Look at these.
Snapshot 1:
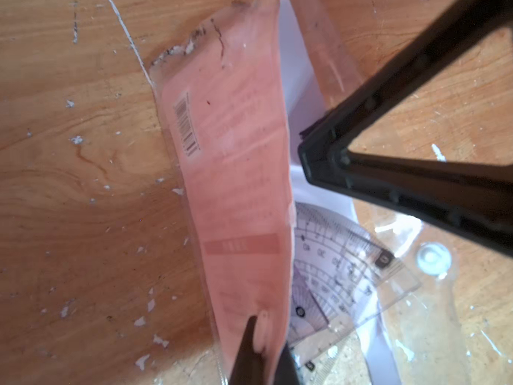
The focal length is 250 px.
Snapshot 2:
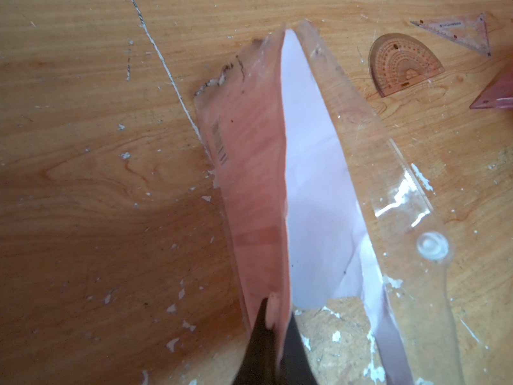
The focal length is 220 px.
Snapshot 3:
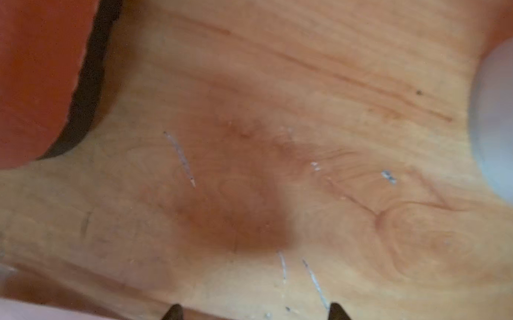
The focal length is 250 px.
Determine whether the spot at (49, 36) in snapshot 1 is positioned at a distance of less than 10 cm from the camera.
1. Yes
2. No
2
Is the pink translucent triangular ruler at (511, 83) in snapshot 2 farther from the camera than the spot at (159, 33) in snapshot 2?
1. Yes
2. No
1
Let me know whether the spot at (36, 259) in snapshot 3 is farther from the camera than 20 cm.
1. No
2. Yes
1
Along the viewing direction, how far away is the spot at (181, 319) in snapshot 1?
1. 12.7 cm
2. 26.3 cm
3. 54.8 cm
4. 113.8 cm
1
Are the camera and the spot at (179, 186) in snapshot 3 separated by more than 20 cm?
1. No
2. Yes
1
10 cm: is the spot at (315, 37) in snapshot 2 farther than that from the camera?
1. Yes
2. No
1
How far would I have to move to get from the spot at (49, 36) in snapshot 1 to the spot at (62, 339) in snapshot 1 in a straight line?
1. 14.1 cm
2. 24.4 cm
1
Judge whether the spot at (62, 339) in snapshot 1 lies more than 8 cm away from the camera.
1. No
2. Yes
2
